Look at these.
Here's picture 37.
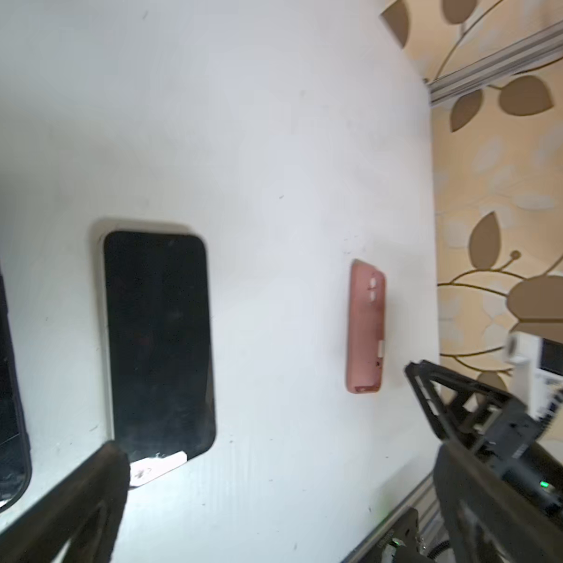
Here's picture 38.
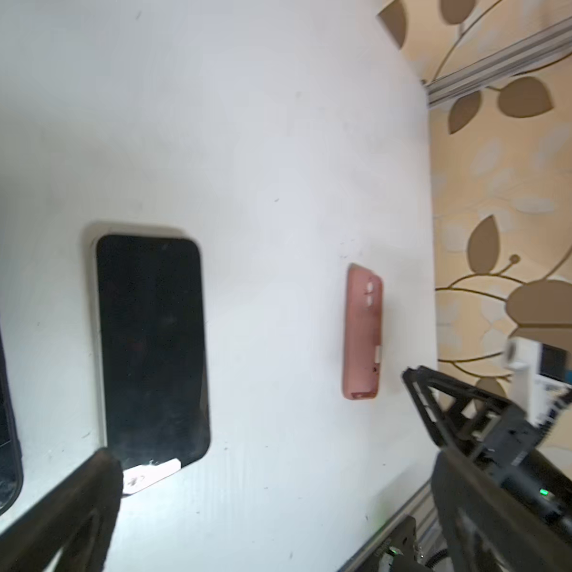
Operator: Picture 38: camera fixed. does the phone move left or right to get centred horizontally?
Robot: right
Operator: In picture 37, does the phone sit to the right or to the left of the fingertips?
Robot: left
